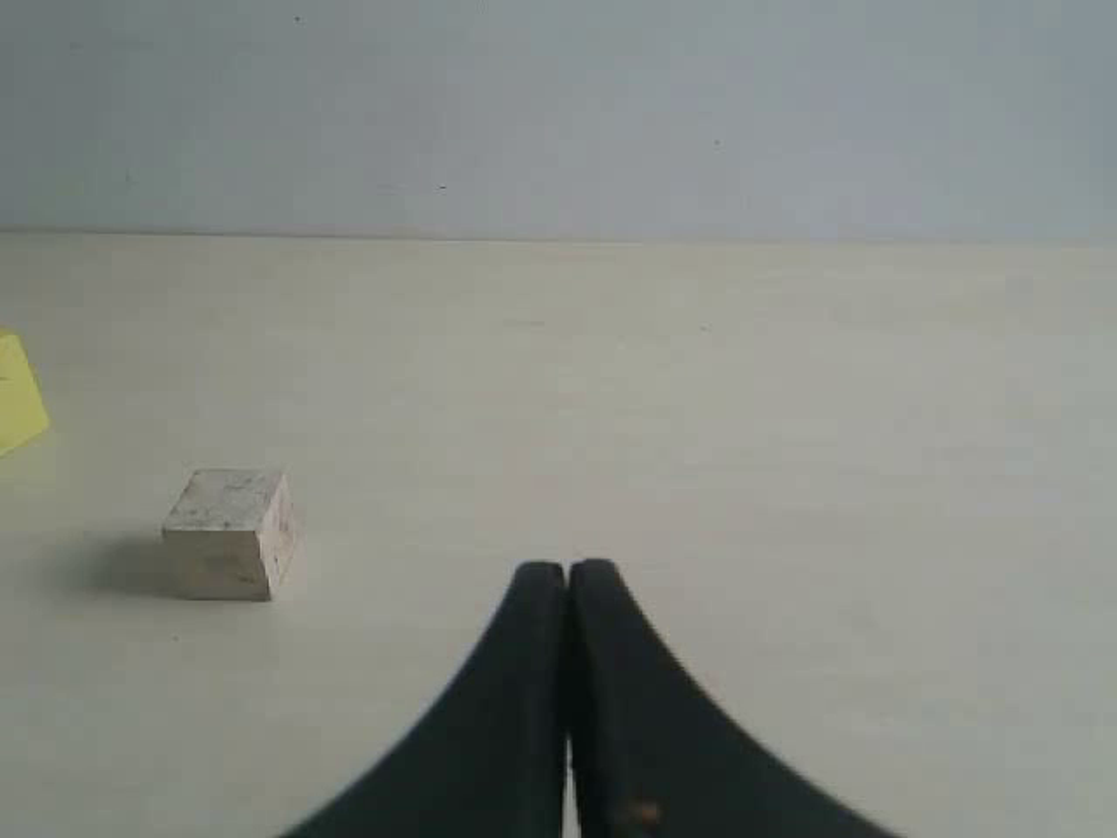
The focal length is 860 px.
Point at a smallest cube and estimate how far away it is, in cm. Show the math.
Location: (231, 524)
Edge pixels: (163, 535), (295, 535)
Span in pixels = 295 - 163 = 132 px
True span: about 5.5 cm
Distance = focal length * true span / span in pixels = 860 * 5.5 / 132 = 35.8 cm
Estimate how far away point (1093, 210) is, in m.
0.65
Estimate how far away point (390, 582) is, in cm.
37.1
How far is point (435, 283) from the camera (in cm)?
61.9
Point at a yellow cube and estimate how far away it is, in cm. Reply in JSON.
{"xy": [25, 419], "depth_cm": 45.5}
